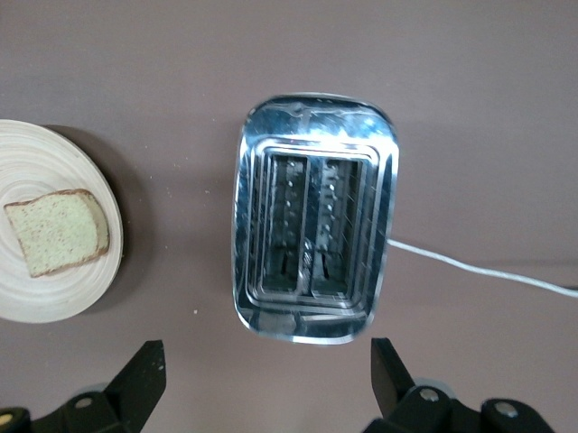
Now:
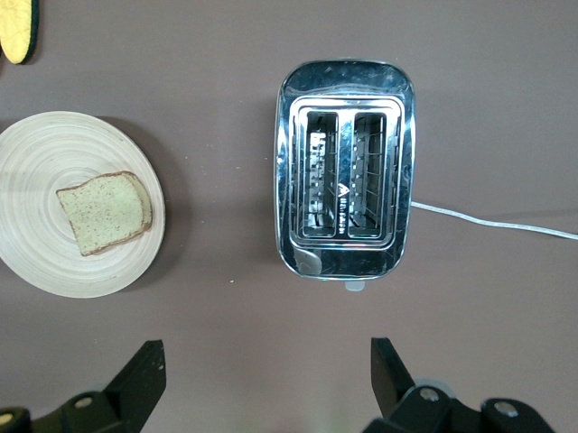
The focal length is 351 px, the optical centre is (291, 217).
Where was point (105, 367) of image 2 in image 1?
[55, 393]
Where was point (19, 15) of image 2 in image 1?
out of view
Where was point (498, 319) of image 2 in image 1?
[478, 370]
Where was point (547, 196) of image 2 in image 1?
[541, 244]
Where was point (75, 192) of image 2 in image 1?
[25, 208]
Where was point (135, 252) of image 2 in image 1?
[90, 276]
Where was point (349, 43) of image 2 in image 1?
[335, 64]
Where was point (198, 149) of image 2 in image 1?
[163, 169]
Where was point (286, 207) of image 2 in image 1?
[243, 258]
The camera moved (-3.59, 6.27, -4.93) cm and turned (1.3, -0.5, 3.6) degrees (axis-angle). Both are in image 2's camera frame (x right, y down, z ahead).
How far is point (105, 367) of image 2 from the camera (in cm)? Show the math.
Same point in image 1: (55, 393)
Lens distortion: small
With the camera's turn undone = (55, 393) rotated by (-1.3, 0.5, -3.6) degrees = (68, 417)
Shift in y = 417 − 367 = 50 px
Pixels from centre = 417 − 217 = 200 px
Depth = (focal length × move down − pixels from centre × move ahead) / shift = (351 × 6.27 − 200 × (-4.93)) / 50 = (2200.77 − (-986)) / 50 = 3186.77 / 50 = 63.7 cm
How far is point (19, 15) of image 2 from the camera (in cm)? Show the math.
Same point in image 1: out of view, so can't triangulate
Depth by eye ≈ 52.9 cm
